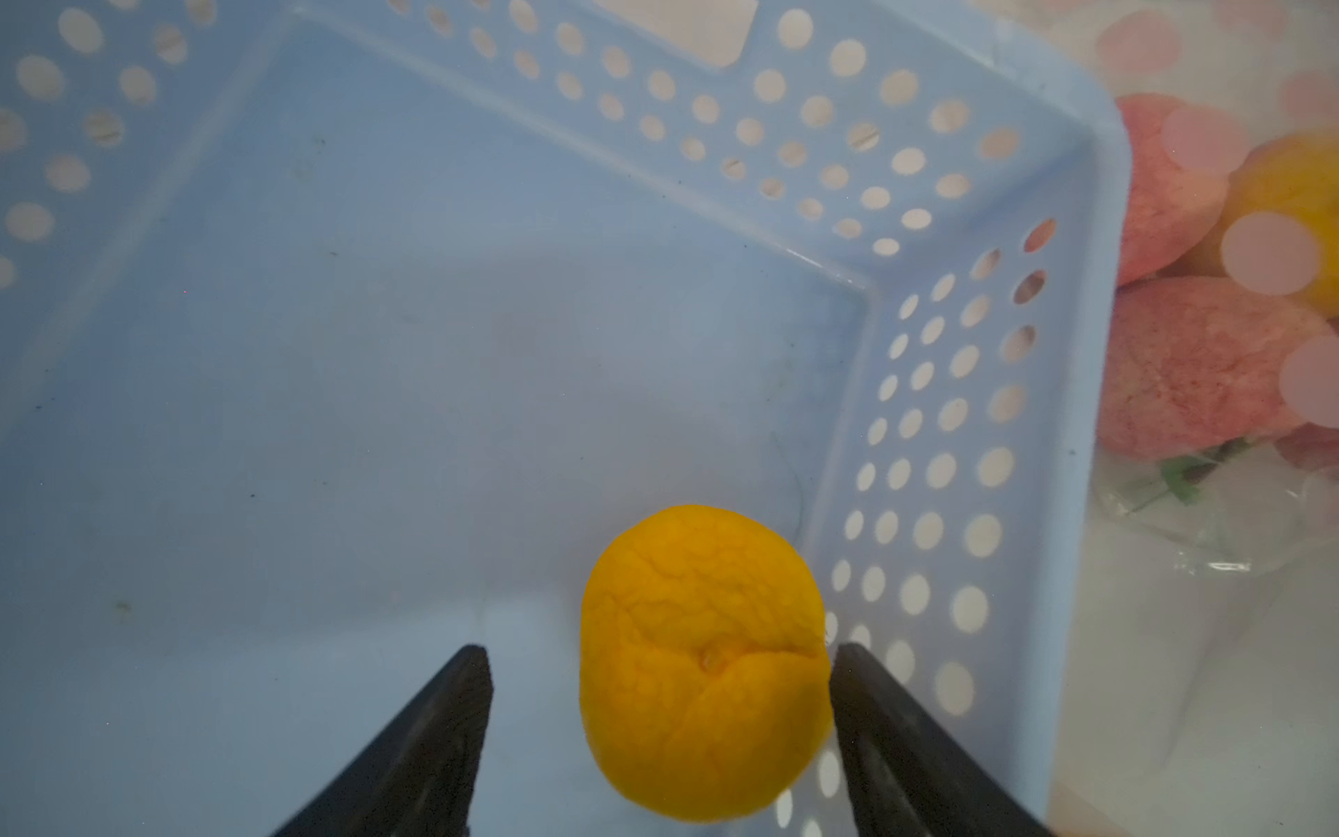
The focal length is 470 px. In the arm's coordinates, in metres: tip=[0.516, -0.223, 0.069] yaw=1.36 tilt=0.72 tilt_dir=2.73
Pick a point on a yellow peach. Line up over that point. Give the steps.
Yellow peach: at (702, 667)
Going straight down, the gripper lands at: (662, 671)
Error right in the image ≈ 0.008 m
Error up in the image ≈ 0.001 m
Image right, in the arm's axes = (cos(yaw), sin(yaw)) = (cos(1.36), sin(1.36)) = (0.209, 0.978)
Image up, in the arm's axes = (-sin(yaw), cos(yaw)) = (-0.978, 0.209)
Move = error right × image right + error up × image up = 0.008 × (0.209, 0.978) + 0.001 × (-0.978, 0.209) = (0.001, 0.008) m
Target = tip + move = (0.516, -0.223) + (0.001, 0.008) = (0.517, -0.215) m
Distance to move = √(0.001² + 0.008²) = 0.008 m
Already lined up (within 0.02 m)? 0.008 < 0.02, so yes
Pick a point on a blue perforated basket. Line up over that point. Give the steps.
Blue perforated basket: at (1100, 291)
Going straight down, the gripper lands at: (662, 671)
Error right in the image ≈ 0.093 m
Error up in the image ≈ 0.074 m
Image right, in the arm's axes = (cos(yaw), sin(yaw)) = (cos(1.36), sin(1.36)) = (0.209, 0.978)
Image up, in the arm's axes = (-sin(yaw), cos(yaw)) = (-0.978, 0.209)
Move = error right × image right + error up × image up = 0.093 × (0.209, 0.978) + 0.074 × (-0.978, 0.209) = (-0.053, 0.106) m
Target = tip + move = (0.516, -0.223) + (-0.053, 0.106) = (0.463, -0.117) m
Distance to move = √((-0.053)² + 0.106²) = 0.119 m
Already lined up (within 0.02 m)? 0.119 ≥ 0.02, so no
